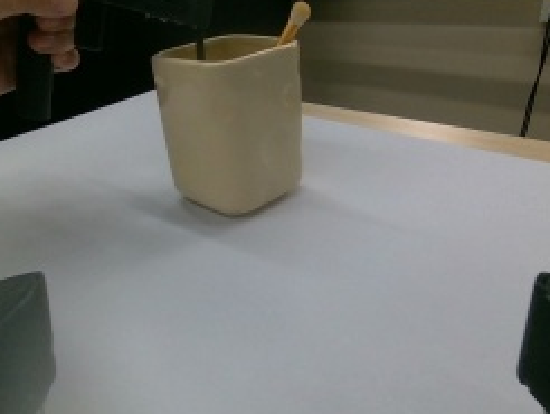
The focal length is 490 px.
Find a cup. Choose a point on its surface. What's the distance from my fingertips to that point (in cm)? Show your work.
Where the fingertips would meet: at (278, 293), depth ~ 11.2 cm
Cup: at (231, 124), depth ~ 31.3 cm
Ahead = object depth - fingertip depth = 31.3 - 11.2 = 20.1 cm
Right of the fingertips ~ -1.4 cm
Down from the fingertips ~ -9.4 cm
Total distance = sqrt(ahead**2 + right**2 + down**2) = sqrt(20.1**2 + (-1.4)**2 + (-9.4)**2) = 22.2 cm
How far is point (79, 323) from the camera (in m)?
0.273
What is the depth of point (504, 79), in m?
1.300
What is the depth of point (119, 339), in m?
0.259
